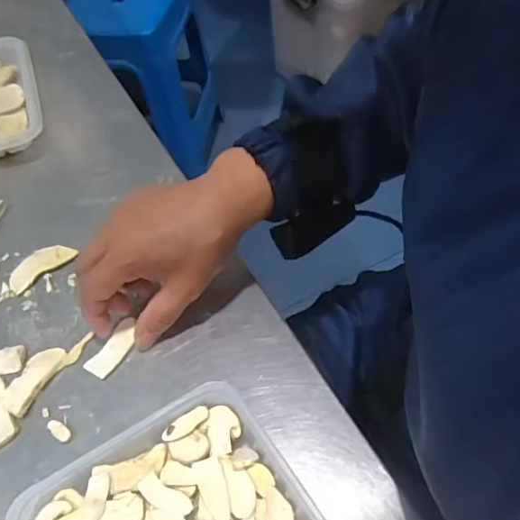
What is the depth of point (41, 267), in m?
0.446
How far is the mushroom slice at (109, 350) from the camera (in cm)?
40.0
